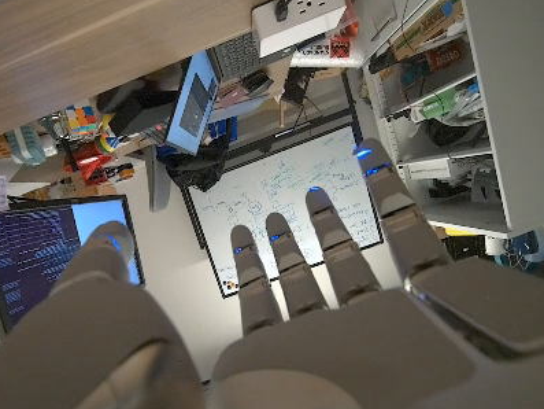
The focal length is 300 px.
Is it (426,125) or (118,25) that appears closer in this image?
(118,25)

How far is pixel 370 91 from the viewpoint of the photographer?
2157 millimetres

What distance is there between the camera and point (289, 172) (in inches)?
80.91

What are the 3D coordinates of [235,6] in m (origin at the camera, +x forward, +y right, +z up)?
(0.466, -0.056, 0.262)

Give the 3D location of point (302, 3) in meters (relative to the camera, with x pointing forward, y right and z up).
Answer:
(0.488, 0.042, 0.273)

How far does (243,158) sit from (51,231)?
1332 mm

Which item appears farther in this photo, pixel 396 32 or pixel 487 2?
pixel 396 32

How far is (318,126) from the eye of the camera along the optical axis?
2.09 meters

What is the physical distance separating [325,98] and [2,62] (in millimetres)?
1972

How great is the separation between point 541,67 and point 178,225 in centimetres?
209.8

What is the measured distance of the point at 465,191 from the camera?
2.02m

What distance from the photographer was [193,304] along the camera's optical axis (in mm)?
2312

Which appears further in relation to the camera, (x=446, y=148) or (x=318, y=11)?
(x=446, y=148)

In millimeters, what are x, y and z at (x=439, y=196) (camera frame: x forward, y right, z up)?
(2160, 1119, 34)

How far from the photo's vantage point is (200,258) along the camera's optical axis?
2291 millimetres

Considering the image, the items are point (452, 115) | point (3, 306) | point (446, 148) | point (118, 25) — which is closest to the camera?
point (118, 25)

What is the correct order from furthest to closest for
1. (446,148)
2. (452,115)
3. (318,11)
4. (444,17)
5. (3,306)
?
(446,148) → (452,115) → (444,17) → (3,306) → (318,11)

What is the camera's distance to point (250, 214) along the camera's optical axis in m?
2.06

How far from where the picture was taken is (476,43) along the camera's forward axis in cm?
129.3

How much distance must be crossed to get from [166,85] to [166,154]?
91.9 cm

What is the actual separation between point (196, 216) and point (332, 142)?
1.01 m

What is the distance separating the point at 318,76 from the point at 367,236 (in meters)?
0.99

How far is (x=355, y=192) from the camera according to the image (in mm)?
2084
